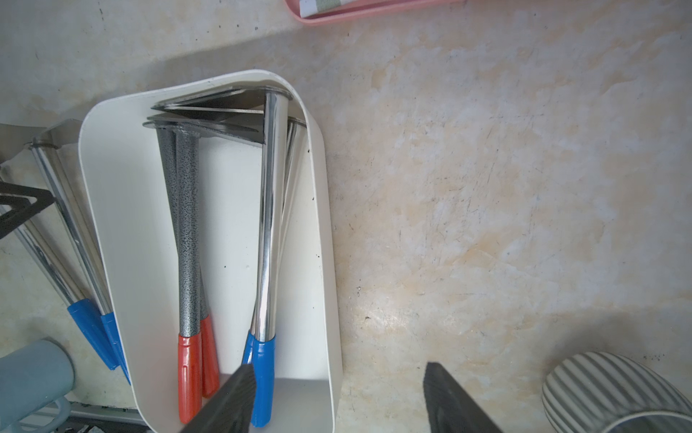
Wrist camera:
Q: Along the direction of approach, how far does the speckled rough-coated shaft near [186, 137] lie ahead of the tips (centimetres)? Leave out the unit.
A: 21.1
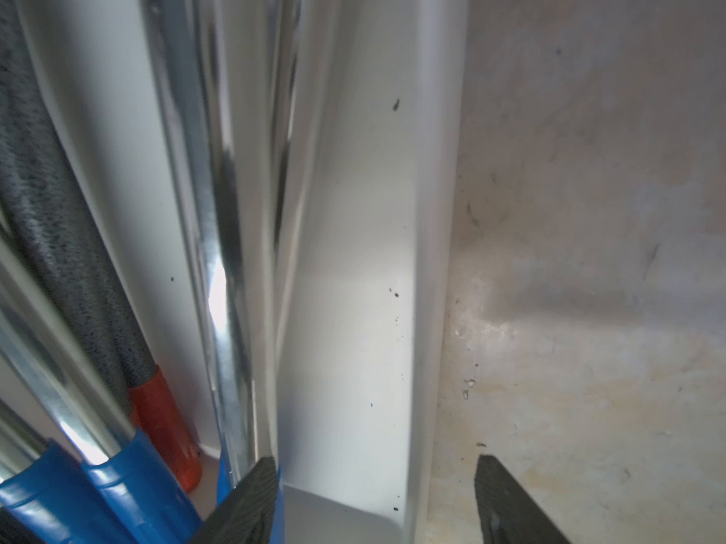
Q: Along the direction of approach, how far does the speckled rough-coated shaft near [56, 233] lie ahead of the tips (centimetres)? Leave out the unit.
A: 6.6
